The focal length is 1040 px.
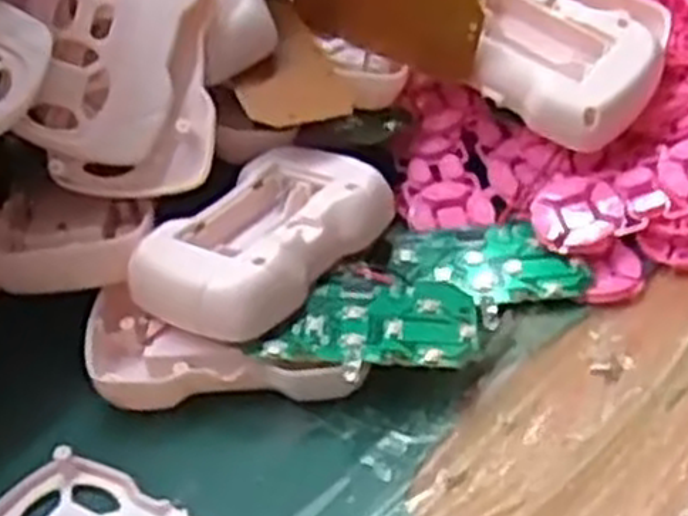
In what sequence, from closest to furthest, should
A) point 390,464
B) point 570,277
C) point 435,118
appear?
point 390,464, point 570,277, point 435,118

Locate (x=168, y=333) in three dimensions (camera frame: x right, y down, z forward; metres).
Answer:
(-0.054, 0.023, 0.318)

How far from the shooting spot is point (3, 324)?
1.094 feet

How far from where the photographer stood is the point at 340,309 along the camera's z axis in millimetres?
320

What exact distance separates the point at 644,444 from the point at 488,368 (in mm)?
53

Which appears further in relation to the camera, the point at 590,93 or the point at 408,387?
the point at 590,93

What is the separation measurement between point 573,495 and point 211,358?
11.3cm

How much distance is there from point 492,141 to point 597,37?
0.180 ft

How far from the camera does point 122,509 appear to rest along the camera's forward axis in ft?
0.936

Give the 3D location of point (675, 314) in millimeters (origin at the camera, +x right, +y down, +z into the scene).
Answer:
(110, 19, 340)

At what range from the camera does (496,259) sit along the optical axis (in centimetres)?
35.3

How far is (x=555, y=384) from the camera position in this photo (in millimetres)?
320

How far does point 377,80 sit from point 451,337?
4.32 inches

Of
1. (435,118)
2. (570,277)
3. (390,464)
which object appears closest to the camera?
(390,464)

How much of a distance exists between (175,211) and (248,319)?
5.8cm

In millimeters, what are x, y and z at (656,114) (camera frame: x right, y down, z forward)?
(116, -53, 384)

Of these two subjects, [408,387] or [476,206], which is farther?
[476,206]

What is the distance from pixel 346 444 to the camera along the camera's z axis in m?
0.303

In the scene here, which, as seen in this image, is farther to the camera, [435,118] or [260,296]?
[435,118]

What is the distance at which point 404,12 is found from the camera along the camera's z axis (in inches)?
14.51

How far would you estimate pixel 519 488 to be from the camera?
0.288 meters

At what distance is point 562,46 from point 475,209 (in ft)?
0.225

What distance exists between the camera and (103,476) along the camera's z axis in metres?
0.294
